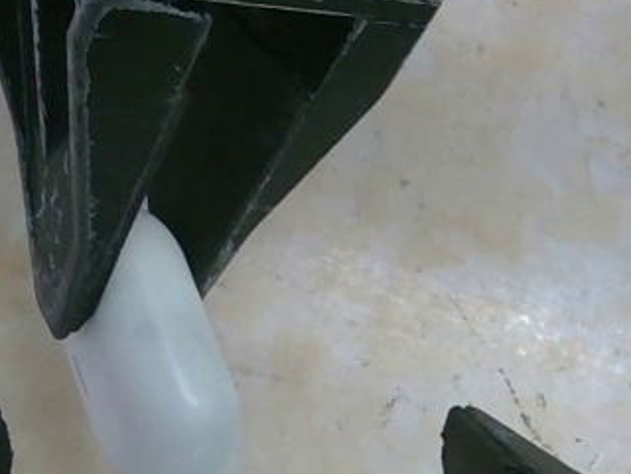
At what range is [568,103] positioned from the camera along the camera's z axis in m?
0.290

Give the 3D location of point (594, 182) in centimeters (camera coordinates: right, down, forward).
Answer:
(8.8, -1.6, 28.4)

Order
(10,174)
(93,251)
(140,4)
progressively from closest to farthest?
(140,4), (93,251), (10,174)

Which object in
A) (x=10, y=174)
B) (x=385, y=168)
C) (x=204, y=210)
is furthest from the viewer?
(x=385, y=168)

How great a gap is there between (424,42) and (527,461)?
7.52 inches

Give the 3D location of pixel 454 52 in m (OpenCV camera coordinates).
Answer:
(0.043, -0.058, 0.287)

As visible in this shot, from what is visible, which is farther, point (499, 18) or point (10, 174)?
point (499, 18)

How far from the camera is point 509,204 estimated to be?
0.277 metres

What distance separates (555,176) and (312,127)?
0.452 ft

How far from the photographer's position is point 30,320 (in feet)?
0.792

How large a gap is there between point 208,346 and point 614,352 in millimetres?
153

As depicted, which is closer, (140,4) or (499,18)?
(140,4)

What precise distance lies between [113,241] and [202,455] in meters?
0.046

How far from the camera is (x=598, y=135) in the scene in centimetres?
28.9

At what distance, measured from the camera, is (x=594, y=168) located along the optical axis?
28.6 cm

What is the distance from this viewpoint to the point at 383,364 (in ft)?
0.845

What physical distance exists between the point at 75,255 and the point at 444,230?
5.58 inches

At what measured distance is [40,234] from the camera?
0.171 m

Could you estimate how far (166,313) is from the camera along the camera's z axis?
0.168 metres

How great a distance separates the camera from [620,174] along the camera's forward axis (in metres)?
0.287

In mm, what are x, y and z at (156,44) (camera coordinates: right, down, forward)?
(-24, -29, 130)

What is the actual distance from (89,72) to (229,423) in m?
0.076
